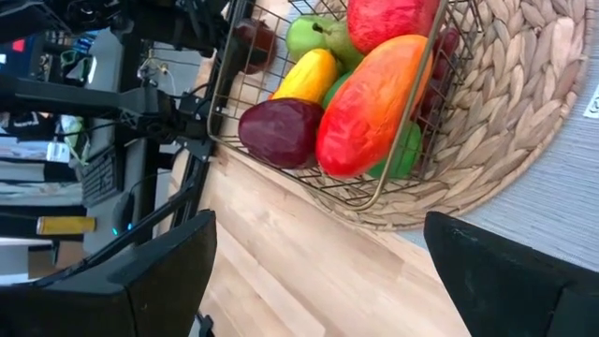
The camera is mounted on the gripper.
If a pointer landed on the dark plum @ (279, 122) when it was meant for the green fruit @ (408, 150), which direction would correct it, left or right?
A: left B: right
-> B
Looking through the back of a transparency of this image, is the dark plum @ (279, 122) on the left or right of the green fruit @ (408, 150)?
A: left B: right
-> B
